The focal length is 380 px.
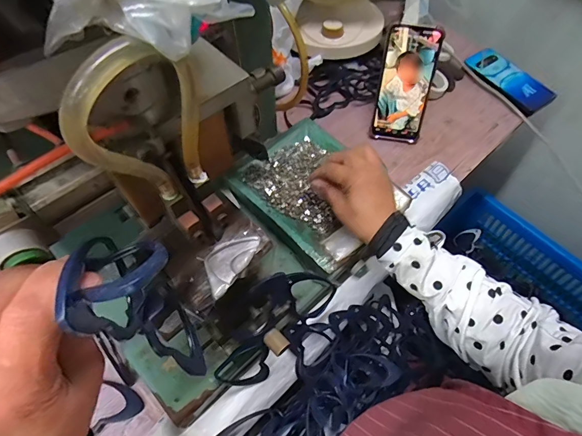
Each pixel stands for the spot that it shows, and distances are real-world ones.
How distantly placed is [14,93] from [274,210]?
1.071 ft

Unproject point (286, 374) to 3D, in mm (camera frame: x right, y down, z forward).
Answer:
(-4, 184, 446)

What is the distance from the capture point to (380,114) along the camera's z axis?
58.8 cm

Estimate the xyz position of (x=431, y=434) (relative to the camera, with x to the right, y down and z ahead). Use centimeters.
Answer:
(10.0, 15.4, 26.2)

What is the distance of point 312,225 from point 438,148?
0.284 m

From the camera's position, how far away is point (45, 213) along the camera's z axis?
7.87 inches

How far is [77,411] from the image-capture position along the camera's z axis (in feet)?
0.633

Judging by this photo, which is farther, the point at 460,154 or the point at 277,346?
the point at 460,154

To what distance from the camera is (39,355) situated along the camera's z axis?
0.161m

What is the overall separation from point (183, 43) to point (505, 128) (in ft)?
2.102

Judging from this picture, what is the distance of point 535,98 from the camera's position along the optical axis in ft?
2.093

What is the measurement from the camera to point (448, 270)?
38.1cm

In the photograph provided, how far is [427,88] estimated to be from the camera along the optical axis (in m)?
0.551

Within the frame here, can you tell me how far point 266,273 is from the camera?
46.3 cm

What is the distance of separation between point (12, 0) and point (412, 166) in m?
0.526

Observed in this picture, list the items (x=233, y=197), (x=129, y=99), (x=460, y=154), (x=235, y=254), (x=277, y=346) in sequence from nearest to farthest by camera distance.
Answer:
(x=129, y=99) → (x=235, y=254) → (x=277, y=346) → (x=233, y=197) → (x=460, y=154)

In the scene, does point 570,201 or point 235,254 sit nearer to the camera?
point 235,254

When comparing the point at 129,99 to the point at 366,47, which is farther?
the point at 366,47

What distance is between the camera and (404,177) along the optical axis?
0.567 m

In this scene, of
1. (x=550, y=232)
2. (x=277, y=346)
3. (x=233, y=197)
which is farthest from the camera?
(x=550, y=232)

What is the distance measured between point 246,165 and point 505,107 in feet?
1.568

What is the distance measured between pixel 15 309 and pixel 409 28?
21.33 inches

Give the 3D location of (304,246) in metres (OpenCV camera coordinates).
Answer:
(0.017, 0.033, 0.436)
